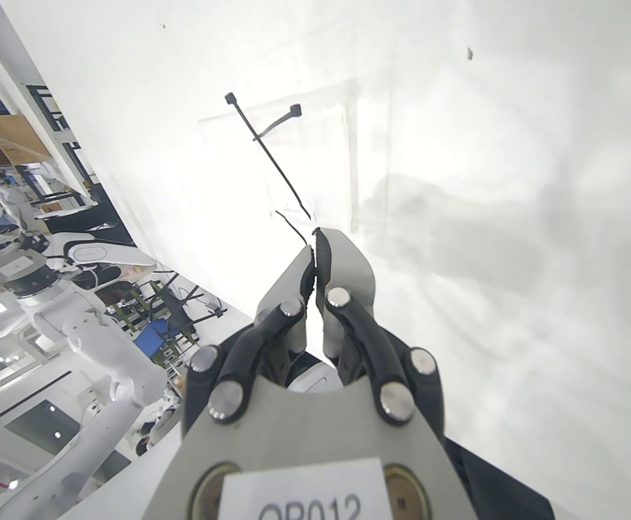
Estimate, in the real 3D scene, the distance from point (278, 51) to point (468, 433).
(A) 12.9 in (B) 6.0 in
A

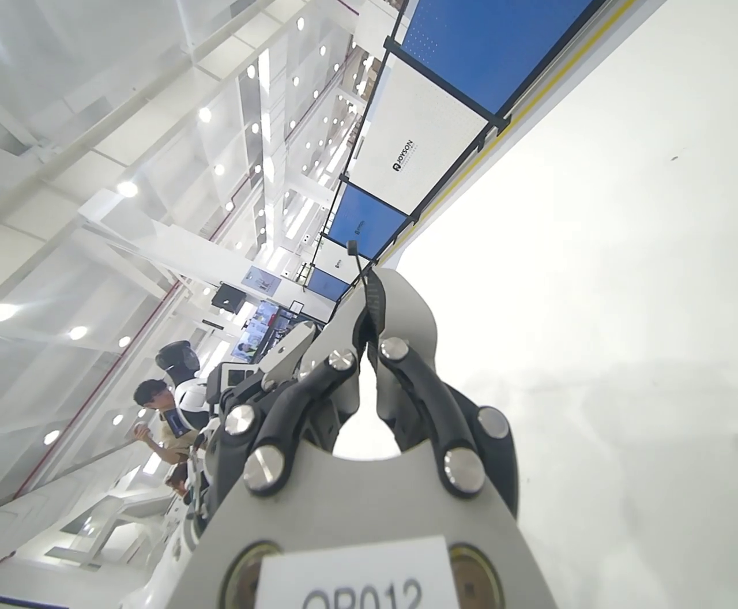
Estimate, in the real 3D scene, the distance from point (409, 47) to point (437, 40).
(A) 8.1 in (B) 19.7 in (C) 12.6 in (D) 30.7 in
A

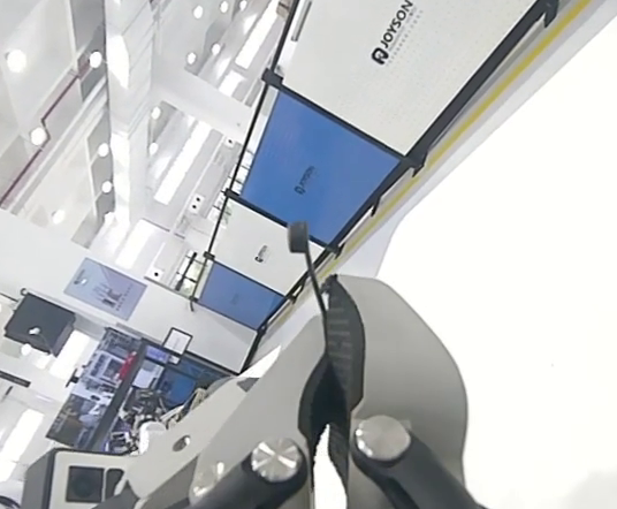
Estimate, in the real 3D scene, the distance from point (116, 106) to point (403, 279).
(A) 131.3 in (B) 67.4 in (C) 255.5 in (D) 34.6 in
C

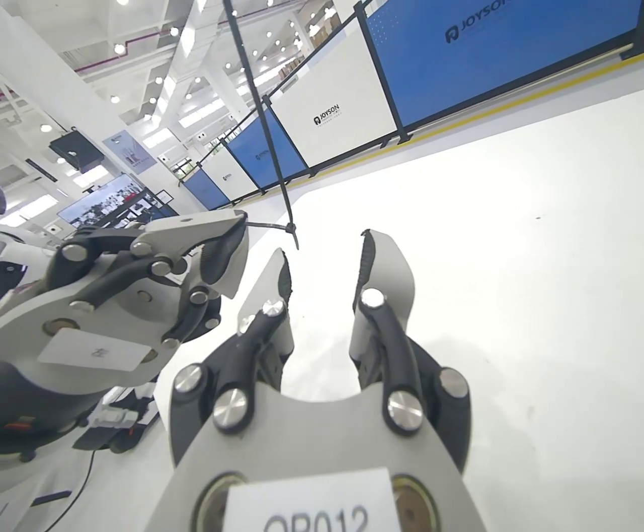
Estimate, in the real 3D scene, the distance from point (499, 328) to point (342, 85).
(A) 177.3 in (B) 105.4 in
B

